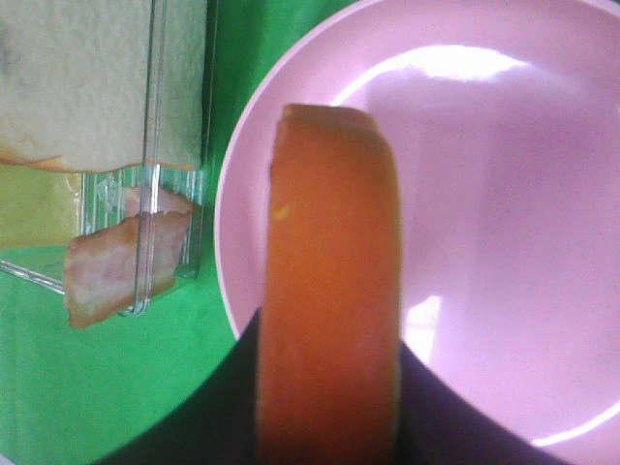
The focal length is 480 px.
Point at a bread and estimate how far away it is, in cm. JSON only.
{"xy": [327, 336], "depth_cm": 6.5}
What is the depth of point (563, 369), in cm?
18.2
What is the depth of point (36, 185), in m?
0.30
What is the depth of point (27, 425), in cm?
36.0
